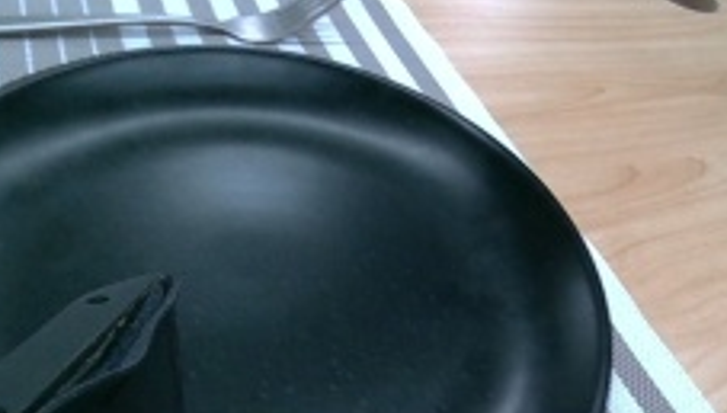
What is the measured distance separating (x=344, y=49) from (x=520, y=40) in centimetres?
10.6

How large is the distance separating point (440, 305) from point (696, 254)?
0.408ft

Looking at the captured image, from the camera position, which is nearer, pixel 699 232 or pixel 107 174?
pixel 107 174

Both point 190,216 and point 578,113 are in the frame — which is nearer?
point 190,216

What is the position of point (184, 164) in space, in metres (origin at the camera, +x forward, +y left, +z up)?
(0.251, 0.062, 0.014)

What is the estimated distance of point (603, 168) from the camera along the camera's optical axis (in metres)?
0.31

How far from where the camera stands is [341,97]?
277mm

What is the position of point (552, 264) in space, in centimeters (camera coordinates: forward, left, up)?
(22.7, -6.3, -1.9)

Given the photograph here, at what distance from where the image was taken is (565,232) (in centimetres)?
23.2

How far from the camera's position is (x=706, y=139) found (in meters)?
0.34

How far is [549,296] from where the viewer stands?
0.22 metres

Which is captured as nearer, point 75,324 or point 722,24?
point 75,324

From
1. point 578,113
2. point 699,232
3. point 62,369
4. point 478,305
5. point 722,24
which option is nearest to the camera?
point 62,369

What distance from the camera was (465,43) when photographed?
37.3cm

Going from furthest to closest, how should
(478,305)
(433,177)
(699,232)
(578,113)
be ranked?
(578,113), (699,232), (433,177), (478,305)

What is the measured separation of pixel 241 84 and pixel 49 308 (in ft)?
0.37

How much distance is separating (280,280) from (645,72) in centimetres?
26.6

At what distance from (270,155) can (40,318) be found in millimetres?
100

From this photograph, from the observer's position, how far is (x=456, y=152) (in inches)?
10.39

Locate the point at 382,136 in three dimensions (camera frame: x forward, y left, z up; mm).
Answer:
(273, -8, 27)

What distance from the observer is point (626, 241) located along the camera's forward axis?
0.905 feet

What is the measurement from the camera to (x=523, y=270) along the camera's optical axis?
232 mm
